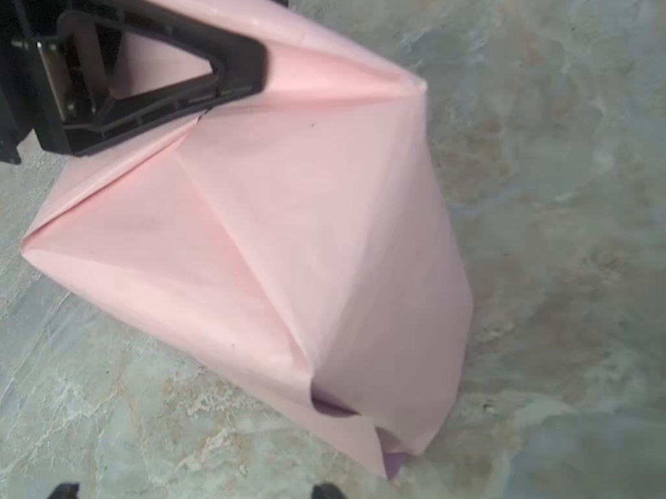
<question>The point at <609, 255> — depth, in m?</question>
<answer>0.227 meters.</answer>
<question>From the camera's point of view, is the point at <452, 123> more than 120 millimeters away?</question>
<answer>yes</answer>
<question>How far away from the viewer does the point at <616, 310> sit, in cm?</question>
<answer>21.9 centimeters, roughly.</answer>
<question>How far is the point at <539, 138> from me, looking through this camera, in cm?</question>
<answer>About 25.3 centimeters from the camera.</answer>
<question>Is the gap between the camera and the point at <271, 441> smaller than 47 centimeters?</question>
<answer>yes</answer>
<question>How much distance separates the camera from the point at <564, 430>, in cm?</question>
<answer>20.8 centimeters.</answer>
